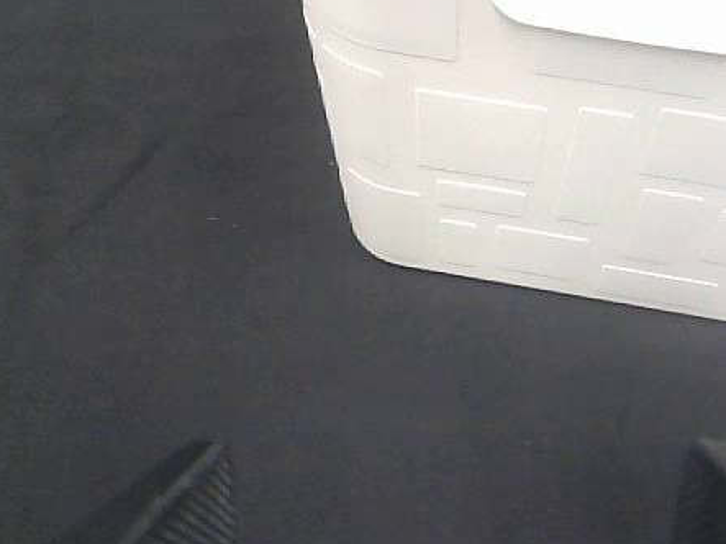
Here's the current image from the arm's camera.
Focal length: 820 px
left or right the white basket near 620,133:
Right
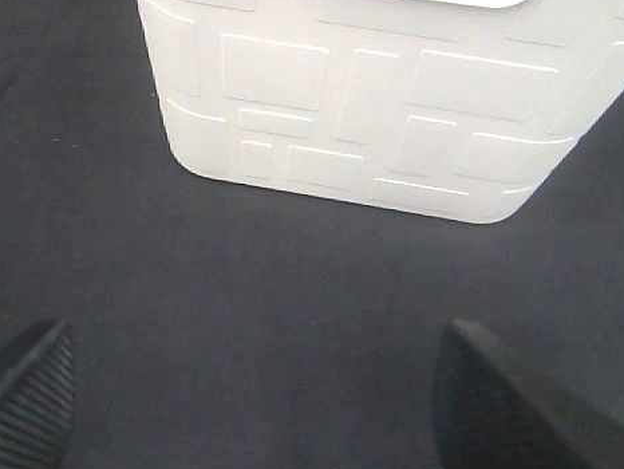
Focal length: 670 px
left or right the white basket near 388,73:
Right
